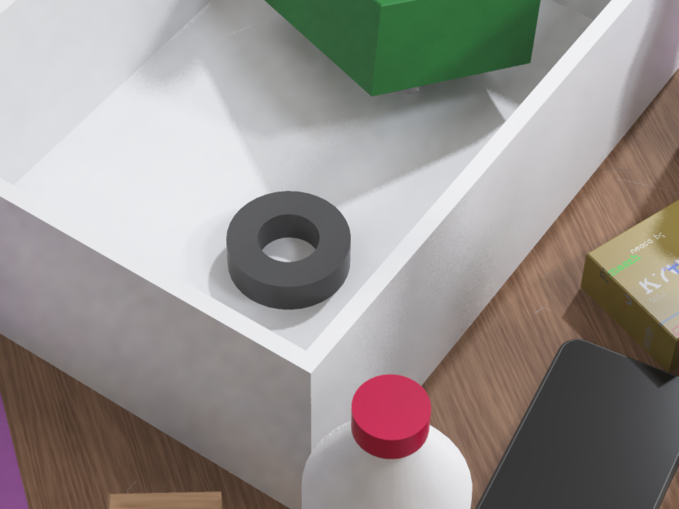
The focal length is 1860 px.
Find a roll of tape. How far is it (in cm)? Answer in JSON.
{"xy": [287, 276], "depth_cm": 94.1}
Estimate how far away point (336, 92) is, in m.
1.050
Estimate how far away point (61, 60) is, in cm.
98.6
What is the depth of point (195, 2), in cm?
108.1
